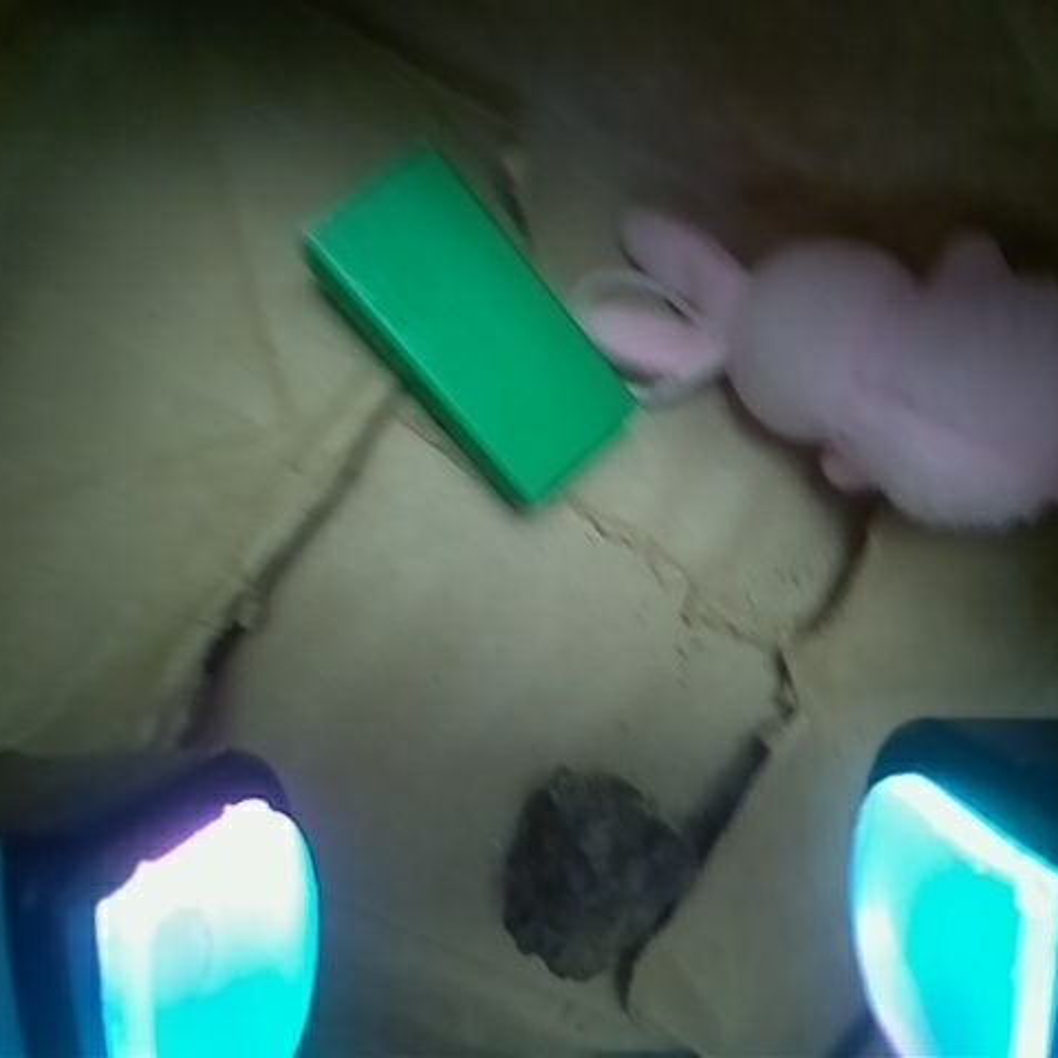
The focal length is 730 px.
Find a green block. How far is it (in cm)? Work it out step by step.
Position in the image: (411, 254)
Endpoints: (407, 379), (537, 274)
Apparent span = √((537 - 407)² + (379 - 274)²) = 167 px
Physical span ≈ 3.2 cm
Distance from the camera = focal length · physical span / apparent span = 730 · 3.2 / 167 = 14.0 cm
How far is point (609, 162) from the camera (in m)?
0.15
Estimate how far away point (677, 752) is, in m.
0.15
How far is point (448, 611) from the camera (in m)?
0.14
